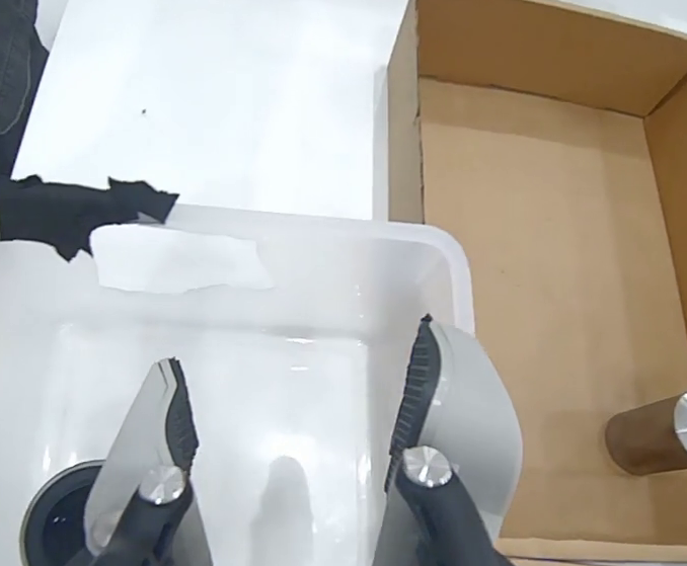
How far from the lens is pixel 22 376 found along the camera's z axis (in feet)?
0.77

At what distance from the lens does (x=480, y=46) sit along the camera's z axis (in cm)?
35.1

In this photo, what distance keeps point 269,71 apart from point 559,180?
8.51 inches

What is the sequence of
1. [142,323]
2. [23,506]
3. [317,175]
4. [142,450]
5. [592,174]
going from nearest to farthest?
[142,450] < [23,506] < [142,323] < [317,175] < [592,174]

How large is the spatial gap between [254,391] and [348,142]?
18.2cm

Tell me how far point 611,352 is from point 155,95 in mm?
336

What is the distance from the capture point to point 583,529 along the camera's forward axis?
254 mm

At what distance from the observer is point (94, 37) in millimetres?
341

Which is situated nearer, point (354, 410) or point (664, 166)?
point (354, 410)

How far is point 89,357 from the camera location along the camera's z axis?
0.25 meters

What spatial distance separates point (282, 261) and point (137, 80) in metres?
0.20

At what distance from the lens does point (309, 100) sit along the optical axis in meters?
0.35

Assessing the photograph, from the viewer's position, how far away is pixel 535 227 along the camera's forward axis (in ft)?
1.10

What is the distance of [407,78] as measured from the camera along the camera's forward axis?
306 mm

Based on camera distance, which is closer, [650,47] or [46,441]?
[46,441]

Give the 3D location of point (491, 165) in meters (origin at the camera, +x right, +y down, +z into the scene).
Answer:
(0.099, -0.080, 0.349)

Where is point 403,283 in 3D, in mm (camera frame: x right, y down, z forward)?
(26, 0, 226)

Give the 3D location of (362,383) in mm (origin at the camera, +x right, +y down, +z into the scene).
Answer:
(9, 56, 270)

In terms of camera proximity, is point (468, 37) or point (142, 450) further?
point (468, 37)

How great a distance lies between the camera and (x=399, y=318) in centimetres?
24.5

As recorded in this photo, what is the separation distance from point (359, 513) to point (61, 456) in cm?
15.4

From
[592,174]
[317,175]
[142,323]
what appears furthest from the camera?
[592,174]

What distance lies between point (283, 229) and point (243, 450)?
122 millimetres
